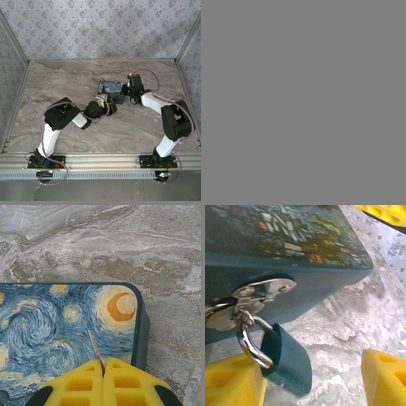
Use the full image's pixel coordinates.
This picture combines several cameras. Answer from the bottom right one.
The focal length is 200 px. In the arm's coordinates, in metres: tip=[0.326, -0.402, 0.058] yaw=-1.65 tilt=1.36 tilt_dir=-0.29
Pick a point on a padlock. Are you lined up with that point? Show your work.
Padlock: pixel (287, 361)
Going straight down, the gripper lands at: (267, 383)
Offset right in the image ≈ -0.019 m, after correcting for the viewing angle (in raw pixels, the point is right of the landing spot)
Offset up in the image ≈ -0.009 m, after correcting for the viewing angle (in raw pixels, the point is above the landing spot)
Image right, in the arm's axes = (cos(yaw), sin(yaw)) = (cos(-1.65), sin(-1.65)) = (-0.079, -0.997)
Image up, in the arm's axes = (-sin(yaw), cos(yaw)) = (0.997, -0.079)
Move = offset right × image right + offset up × image up = -0.019 × (-0.079, -0.997) + (-0.009) × (0.997, -0.079) = (-0.007, 0.020) m
Goal = tip + move = (0.326, -0.402) + (-0.007, 0.020) = (0.319, -0.382) m
Distance to move = √((-0.007)² + 0.020²) = 0.021 m
Lined up (within 0.02 m)? 0.021 ≥ 0.02, so no
